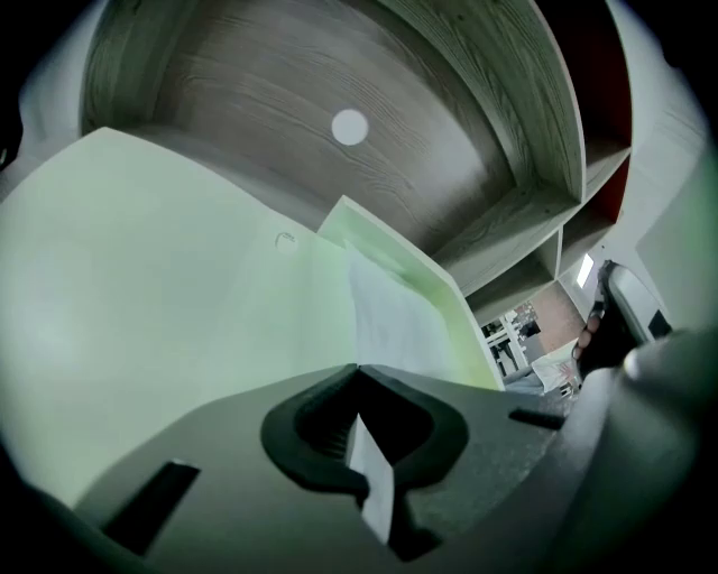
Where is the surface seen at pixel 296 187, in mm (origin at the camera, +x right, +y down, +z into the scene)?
(-100, -158, 243)

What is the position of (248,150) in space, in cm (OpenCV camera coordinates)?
(-16.4, -20.0, 18.5)

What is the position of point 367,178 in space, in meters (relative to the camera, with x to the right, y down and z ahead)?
(0.014, -0.172, 0.247)

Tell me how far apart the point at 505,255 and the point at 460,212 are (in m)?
0.123

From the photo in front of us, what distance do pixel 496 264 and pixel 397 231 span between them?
0.199m

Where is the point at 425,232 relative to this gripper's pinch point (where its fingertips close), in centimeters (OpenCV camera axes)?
(13.5, -16.5, 22.8)

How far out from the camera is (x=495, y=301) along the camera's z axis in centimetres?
43.2

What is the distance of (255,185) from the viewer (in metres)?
0.212

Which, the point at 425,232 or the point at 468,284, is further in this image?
the point at 425,232

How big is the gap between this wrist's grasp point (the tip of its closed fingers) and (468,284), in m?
0.280

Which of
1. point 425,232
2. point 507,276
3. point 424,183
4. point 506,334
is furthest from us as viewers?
point 506,334

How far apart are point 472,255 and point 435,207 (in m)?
0.120

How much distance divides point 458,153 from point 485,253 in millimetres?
189

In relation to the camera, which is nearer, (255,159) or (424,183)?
(255,159)

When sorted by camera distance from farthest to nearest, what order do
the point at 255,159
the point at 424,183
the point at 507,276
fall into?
the point at 507,276 > the point at 424,183 > the point at 255,159

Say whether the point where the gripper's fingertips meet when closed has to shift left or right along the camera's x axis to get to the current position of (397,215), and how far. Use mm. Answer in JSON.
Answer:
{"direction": "right", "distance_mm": 66}

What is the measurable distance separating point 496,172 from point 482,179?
0.033 meters

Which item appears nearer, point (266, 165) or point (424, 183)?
point (266, 165)

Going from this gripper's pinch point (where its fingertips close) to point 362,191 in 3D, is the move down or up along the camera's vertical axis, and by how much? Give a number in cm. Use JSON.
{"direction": "up", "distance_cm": 21.1}

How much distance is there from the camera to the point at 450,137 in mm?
194

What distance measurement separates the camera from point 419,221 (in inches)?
12.44

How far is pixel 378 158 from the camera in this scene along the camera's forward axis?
8.78 inches

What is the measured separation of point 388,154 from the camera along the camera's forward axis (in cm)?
21.8

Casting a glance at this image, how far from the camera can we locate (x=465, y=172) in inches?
9.33

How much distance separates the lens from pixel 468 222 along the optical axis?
1.045 feet

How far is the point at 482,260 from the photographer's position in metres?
0.279

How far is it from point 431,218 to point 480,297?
0.343 metres
